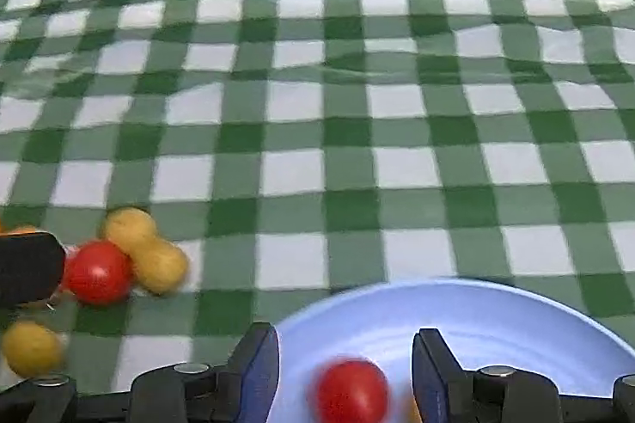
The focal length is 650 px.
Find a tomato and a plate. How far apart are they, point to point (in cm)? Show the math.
Tomato: at (350, 399), depth ≈ 23.1 cm
Plate: at (524, 315), depth ≈ 26.2 cm
Difference across the image ≈ 7.8 cm
Depth difference = 26.2 - 23.1 = 3.1 cm
Total distance = √(difference across the image² + depth difference²) = √(7.8² + 3.1²) = 8.4 cm
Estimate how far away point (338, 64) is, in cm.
41.3
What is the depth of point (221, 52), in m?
0.431
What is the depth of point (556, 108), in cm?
38.3
